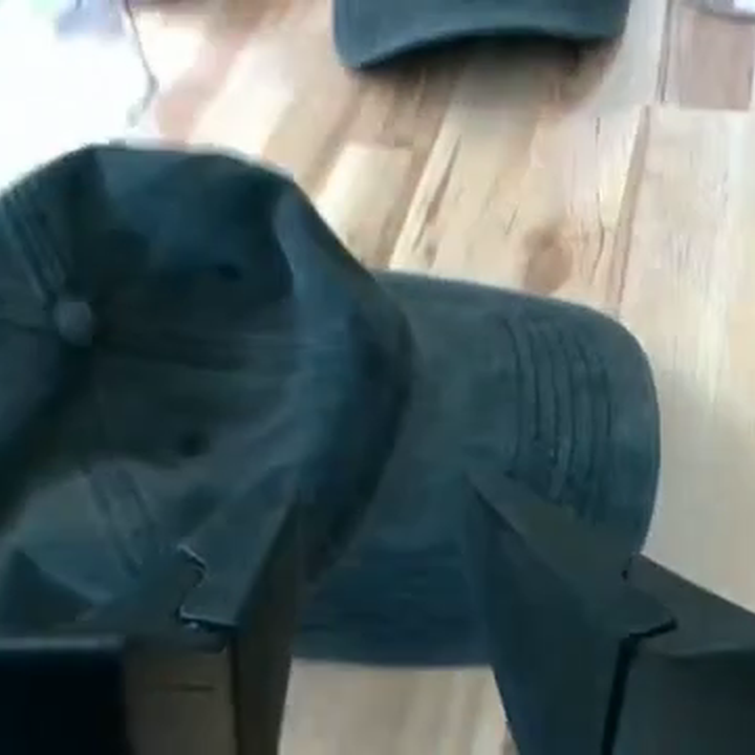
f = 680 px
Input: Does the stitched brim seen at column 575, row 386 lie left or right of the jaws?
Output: Right.
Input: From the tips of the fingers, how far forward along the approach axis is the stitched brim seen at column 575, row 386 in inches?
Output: Approximately 3.4 in.
